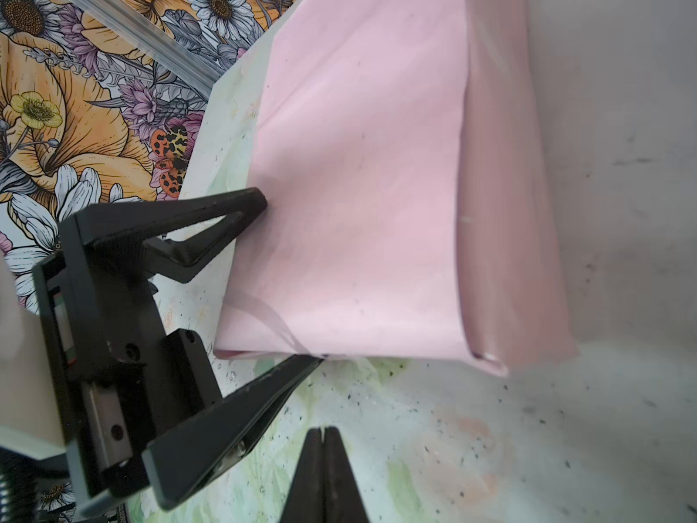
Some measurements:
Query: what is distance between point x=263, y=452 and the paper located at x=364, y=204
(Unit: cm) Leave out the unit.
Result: 21
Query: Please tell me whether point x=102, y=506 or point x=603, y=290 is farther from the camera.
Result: point x=603, y=290
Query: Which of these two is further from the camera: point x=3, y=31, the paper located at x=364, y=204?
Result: point x=3, y=31
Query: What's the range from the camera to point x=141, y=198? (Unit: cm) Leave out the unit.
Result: 61
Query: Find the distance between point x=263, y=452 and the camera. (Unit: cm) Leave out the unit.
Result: 22
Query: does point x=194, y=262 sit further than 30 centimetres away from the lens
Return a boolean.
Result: false
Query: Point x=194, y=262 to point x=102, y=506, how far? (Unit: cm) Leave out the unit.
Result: 11
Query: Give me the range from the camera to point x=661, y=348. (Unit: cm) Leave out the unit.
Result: 10
